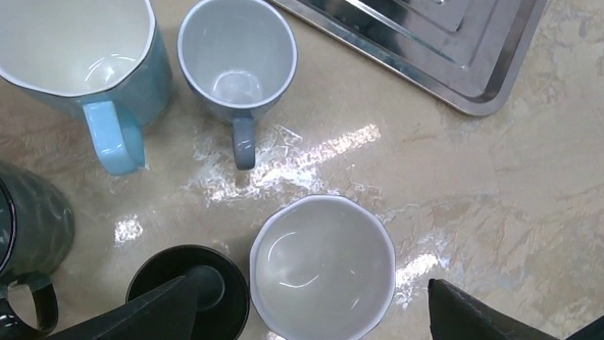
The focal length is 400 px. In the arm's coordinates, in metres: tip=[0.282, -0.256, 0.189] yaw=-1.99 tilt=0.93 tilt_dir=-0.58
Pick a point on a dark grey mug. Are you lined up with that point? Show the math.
Dark grey mug: at (37, 223)
Spot straight below the gripper: (275, 267)
Offset right in the image ≈ -0.141 m
Offset up in the image ≈ 0.028 m
Image right, in the arm's axes = (cos(yaw), sin(yaw)) = (cos(-1.99), sin(-1.99)) = (-0.407, -0.913)
Image up, in the arm's axes = (-sin(yaw), cos(yaw)) = (0.913, -0.407)
Move = offset right · image right + offset up · image up = -0.141 · (-0.407, -0.913) + 0.028 · (0.913, -0.407) = (0.083, 0.117) m
Target = tip + move = (0.282, -0.256) + (0.083, 0.117) = (0.365, -0.139) m
Distance to move = √(0.083² + 0.117²) = 0.143 m
Lined up (within 0.02 m)? 0.143 ≥ 0.02, so no
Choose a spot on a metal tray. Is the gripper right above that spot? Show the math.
Metal tray: at (454, 33)
Spot straight below the gripper: (275, 267)
Offset right in the image ≈ 0.160 m
Offset up in the image ≈ 0.211 m
Image right, in the arm's axes = (cos(yaw), sin(yaw)) = (cos(-1.99), sin(-1.99)) = (-0.407, -0.913)
Image up, in the arm's axes = (-sin(yaw), cos(yaw)) = (0.913, -0.407)
Move = offset right · image right + offset up · image up = 0.160 · (-0.407, -0.913) + 0.211 · (0.913, -0.407) = (0.128, -0.232) m
Target = tip + move = (0.282, -0.256) + (0.128, -0.232) = (0.410, -0.488) m
Distance to move = √(0.128² + (-0.232)²) = 0.265 m
Lined up (within 0.02 m)? 0.265 ≥ 0.02, so no
